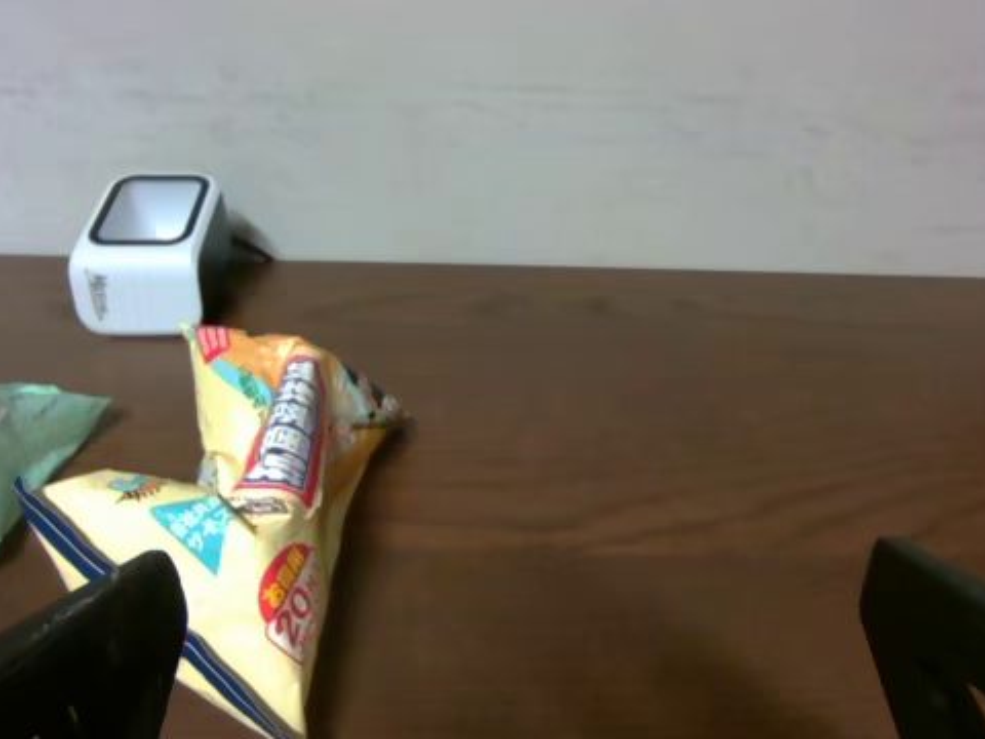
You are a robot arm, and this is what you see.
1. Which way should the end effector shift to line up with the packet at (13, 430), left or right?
Left
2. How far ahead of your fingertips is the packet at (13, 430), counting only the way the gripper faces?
~0.213 metres
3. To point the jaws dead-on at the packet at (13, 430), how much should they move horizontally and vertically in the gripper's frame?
0.250 metres left, 0.095 metres down
